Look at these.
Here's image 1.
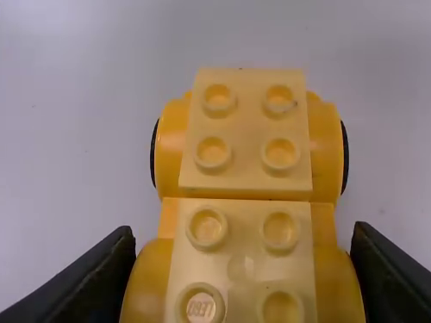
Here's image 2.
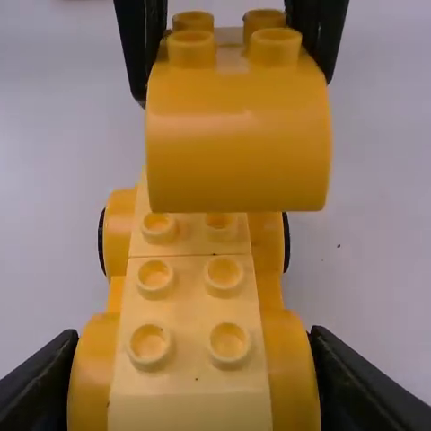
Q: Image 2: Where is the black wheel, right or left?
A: Right
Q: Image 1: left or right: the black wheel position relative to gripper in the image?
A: Right
